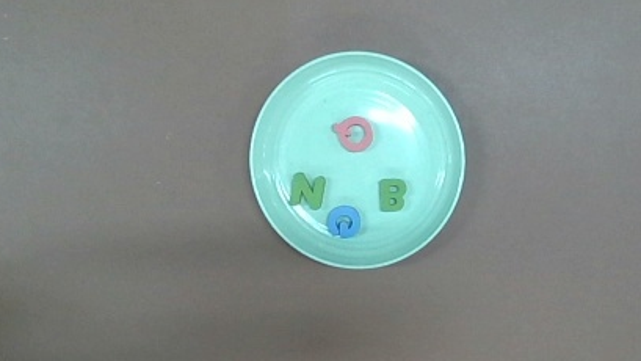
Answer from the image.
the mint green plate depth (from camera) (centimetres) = 57.6
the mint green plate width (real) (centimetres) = 19.8
